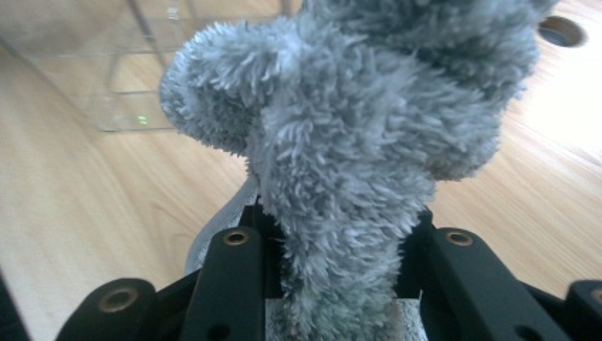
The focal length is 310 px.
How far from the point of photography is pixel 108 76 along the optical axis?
28.6 centimetres

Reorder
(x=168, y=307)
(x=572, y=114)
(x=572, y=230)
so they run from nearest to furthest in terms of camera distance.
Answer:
(x=168, y=307), (x=572, y=230), (x=572, y=114)

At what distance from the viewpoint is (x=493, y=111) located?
6.4 cm

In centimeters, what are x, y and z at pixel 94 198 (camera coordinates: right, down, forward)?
(-15.4, 2.1, 22.9)

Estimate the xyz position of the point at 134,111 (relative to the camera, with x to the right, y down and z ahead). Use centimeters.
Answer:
(-14.4, -5.1, 26.7)

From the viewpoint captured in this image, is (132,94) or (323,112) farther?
(132,94)

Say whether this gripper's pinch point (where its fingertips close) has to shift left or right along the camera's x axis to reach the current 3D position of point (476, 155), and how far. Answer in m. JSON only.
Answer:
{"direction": "right", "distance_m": 0.029}

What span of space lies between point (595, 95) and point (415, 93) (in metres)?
0.335

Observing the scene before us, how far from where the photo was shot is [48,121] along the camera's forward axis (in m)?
0.261

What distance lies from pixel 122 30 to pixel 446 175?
0.357m

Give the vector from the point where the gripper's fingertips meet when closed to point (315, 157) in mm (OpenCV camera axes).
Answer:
(-5, -9, -46)

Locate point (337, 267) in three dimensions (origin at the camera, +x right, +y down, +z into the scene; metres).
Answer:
(0.009, 0.023, 0.072)

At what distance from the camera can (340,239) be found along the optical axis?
71 millimetres

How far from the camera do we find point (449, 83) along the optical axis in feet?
0.204

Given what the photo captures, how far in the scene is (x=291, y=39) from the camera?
0.067m

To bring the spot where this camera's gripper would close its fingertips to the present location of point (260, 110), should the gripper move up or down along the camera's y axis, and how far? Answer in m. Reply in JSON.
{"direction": "up", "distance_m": 0.021}

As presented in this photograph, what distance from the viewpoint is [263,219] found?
77 millimetres

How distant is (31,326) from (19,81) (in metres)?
0.220

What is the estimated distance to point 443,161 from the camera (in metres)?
0.067

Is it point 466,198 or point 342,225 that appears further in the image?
point 466,198

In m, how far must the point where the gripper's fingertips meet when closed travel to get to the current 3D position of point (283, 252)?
0.040

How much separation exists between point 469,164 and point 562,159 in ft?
0.836

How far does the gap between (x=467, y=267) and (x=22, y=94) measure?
0.364 m

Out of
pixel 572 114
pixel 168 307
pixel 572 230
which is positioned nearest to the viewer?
pixel 168 307

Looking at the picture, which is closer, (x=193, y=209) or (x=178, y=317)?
(x=178, y=317)

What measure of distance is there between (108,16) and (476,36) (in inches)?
15.08

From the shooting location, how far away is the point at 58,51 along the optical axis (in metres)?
0.300
